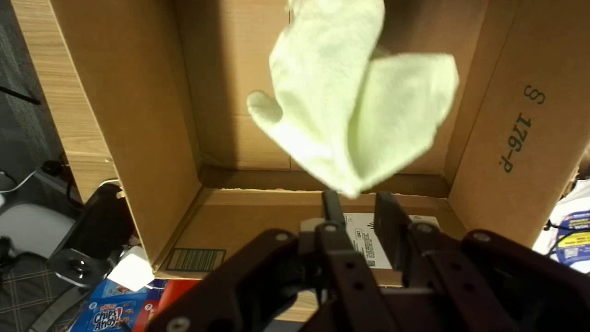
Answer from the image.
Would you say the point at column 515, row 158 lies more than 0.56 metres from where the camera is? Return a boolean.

False

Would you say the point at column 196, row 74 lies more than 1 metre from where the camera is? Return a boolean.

False

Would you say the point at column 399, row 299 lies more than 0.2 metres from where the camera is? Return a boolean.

False

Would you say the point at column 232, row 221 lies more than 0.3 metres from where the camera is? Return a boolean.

True

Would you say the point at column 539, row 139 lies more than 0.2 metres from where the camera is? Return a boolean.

True

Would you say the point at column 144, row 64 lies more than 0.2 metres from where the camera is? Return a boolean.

True

